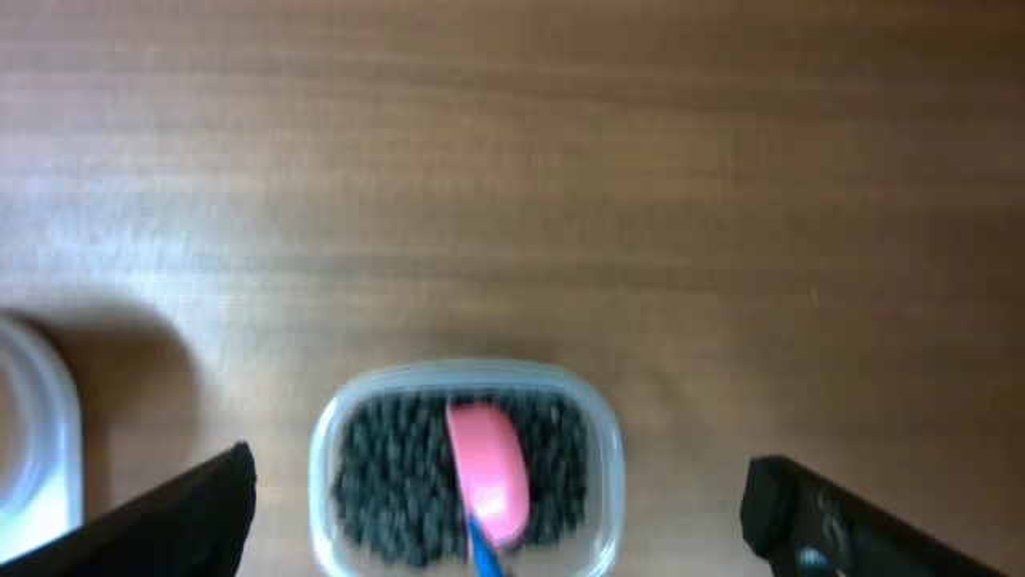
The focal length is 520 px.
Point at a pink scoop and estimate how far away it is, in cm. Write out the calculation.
Pixel: (486, 441)
Endpoints: (478, 405), (506, 543)
Apparent size = √((506 - 478)² + (543 - 405)²) = 141 px
True size ≈ 7.0 cm
Distance from the camera = focal length · true size / apparent size = 520 · 7.0 / 141 = 25.8 cm
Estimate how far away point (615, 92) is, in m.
0.34
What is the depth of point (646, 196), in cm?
33.8
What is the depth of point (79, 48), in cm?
34.2
